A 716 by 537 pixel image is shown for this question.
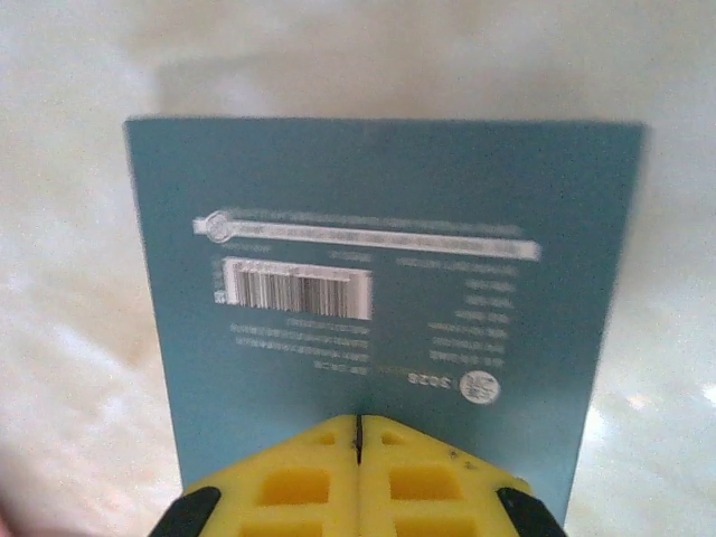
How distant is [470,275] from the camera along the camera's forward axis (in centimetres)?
7.8

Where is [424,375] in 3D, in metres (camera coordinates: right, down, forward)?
(0.013, 0.021, 0.086)

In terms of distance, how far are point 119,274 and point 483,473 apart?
0.323 ft

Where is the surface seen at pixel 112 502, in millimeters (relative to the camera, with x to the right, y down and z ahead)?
(-82, 78, 143)

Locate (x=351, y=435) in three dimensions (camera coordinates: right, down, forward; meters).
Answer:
(-0.002, 0.031, 0.080)

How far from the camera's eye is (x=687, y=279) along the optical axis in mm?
80

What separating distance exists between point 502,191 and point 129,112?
0.272ft

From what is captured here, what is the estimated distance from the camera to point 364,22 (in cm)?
8.0

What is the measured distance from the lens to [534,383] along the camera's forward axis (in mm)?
81

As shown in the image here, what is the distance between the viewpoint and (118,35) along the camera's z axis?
93mm

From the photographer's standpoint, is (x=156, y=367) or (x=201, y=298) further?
(x=156, y=367)

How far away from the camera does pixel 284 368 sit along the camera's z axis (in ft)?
0.304

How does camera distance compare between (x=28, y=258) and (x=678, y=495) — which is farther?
(x=28, y=258)

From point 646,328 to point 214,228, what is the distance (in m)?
0.087

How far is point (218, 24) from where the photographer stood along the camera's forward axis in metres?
0.087

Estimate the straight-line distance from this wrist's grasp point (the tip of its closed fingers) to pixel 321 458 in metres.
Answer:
0.023

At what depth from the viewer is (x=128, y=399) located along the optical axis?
0.126 meters

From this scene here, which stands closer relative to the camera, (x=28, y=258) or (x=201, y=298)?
(x=201, y=298)

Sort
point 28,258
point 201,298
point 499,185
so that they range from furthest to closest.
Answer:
point 28,258 → point 201,298 → point 499,185

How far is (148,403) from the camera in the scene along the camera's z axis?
0.409ft

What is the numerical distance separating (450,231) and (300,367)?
1.66 inches

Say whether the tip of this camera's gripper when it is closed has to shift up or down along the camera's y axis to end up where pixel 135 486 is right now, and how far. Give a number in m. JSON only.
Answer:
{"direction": "down", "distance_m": 0.034}

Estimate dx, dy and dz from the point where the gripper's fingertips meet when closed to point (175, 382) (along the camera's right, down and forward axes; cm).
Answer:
(-4.4, -0.9, 0.8)

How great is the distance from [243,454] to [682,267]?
100 millimetres

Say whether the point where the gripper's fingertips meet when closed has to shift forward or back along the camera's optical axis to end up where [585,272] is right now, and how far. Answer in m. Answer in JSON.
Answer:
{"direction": "back", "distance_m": 0.021}

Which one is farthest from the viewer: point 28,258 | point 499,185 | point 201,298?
point 28,258
